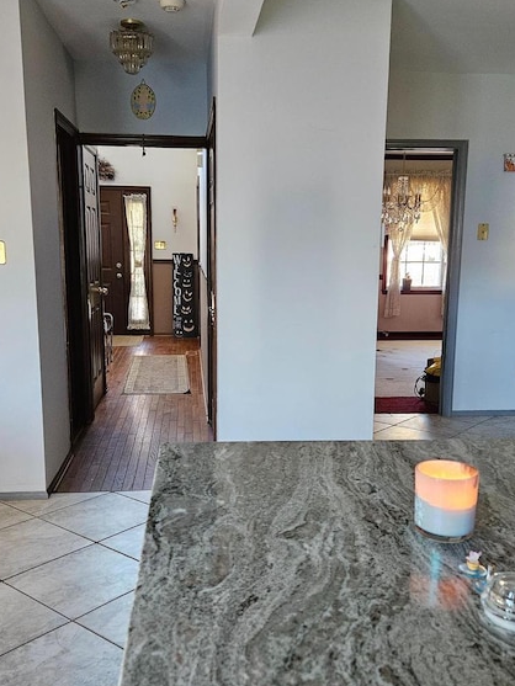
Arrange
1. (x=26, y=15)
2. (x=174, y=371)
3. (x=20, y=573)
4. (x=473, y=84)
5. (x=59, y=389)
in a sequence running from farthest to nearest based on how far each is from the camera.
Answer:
(x=174, y=371) → (x=473, y=84) → (x=59, y=389) → (x=26, y=15) → (x=20, y=573)

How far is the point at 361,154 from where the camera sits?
323cm

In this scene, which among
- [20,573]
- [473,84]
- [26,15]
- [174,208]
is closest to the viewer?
[20,573]

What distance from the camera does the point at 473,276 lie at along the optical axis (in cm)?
500

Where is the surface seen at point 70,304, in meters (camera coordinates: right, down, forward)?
(-1.35, -0.27, 4.59)

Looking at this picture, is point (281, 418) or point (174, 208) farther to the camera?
point (174, 208)

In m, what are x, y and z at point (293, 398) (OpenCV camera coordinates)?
(0.19, 0.30, 3.39)

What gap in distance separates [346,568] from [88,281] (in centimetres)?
426

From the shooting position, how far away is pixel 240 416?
11.1ft

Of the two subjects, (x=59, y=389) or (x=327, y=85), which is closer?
(x=327, y=85)

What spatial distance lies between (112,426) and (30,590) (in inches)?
94.1

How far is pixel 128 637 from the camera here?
0.79m

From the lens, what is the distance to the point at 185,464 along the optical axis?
1.39m

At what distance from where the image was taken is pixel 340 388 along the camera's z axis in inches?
134

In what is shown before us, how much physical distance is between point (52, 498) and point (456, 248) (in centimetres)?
348

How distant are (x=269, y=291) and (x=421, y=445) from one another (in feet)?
6.11

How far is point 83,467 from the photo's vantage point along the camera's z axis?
3.87 m

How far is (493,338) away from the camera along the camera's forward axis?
200 inches

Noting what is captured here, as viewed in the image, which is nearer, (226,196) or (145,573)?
(145,573)

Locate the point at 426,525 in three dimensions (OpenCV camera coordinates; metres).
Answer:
(0.28, 0.30, 1.04)

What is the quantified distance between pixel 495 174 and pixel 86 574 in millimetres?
4106

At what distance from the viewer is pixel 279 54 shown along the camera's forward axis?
3146 millimetres

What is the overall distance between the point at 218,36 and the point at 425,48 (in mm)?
1687
